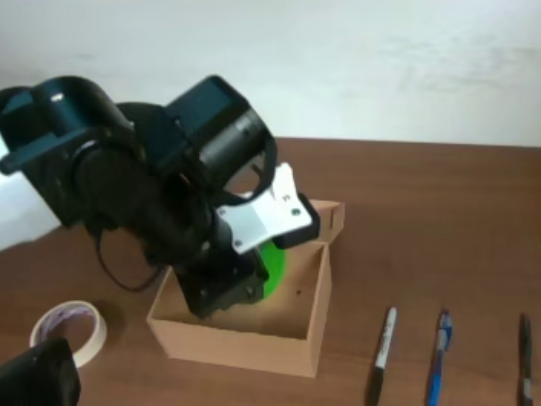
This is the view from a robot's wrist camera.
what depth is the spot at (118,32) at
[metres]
Maybe 0.826 m.
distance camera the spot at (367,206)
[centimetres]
Estimated at 79.2 cm.
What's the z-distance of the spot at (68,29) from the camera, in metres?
Its depth is about 0.841 m.
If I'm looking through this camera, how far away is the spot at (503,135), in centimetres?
I'd say 82.6 cm.
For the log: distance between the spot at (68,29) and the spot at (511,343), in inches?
Estimated: 32.3 in.
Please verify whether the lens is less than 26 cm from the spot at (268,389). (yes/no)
no
